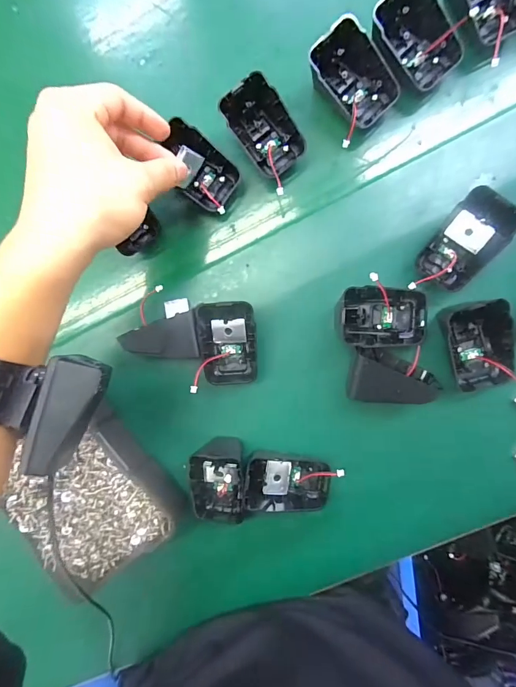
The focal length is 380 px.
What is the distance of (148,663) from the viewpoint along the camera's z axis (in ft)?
1.102

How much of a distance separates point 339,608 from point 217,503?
0.133 m

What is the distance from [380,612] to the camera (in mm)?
317

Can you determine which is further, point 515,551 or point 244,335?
point 515,551

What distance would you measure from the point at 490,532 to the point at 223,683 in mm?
434

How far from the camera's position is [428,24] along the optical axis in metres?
0.289

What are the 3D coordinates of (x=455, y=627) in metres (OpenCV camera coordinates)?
(0.268, 0.386, 0.510)

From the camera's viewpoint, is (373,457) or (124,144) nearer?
(124,144)

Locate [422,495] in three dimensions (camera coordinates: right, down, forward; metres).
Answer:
(0.138, 0.127, 0.315)

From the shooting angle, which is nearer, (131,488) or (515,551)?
(131,488)

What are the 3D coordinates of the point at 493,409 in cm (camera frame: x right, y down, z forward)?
(18.9, 5.4, 30.3)

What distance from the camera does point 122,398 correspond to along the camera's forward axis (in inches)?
13.27

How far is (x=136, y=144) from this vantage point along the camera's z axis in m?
0.272

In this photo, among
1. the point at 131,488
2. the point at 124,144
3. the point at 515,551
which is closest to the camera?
the point at 124,144

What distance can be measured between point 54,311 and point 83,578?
0.246 metres

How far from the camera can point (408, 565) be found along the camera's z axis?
1.666 feet

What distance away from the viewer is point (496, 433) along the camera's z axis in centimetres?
30.4

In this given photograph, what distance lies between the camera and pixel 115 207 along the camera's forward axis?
222mm

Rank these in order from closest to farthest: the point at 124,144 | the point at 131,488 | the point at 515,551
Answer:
the point at 124,144 → the point at 131,488 → the point at 515,551

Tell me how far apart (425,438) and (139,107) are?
0.331 meters

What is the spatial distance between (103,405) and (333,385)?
7.88 inches

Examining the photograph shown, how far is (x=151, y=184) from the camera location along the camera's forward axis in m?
0.242

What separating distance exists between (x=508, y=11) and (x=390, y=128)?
109 millimetres
